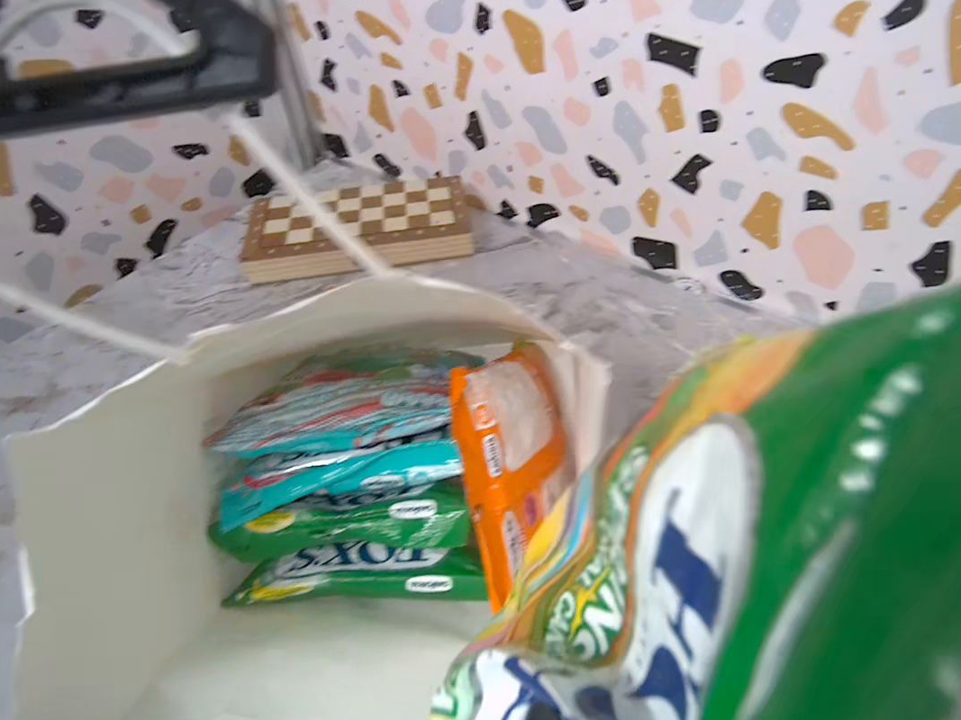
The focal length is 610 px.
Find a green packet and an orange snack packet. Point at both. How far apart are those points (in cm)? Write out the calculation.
Green packet: pixel (421, 515), depth ≈ 30.9 cm
Orange snack packet: pixel (512, 436), depth ≈ 26.7 cm
Difference across the image ≈ 6.4 cm
Depth difference = 30.9 - 26.7 = 4.2 cm
Straight-line distance = √(difference across the image² + depth difference²) = √(6.4² + 4.2²) = 7.7 cm
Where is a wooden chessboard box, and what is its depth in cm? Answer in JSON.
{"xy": [409, 219], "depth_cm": 67.0}
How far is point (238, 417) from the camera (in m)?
0.32
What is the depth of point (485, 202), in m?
0.76
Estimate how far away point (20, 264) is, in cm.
63.4
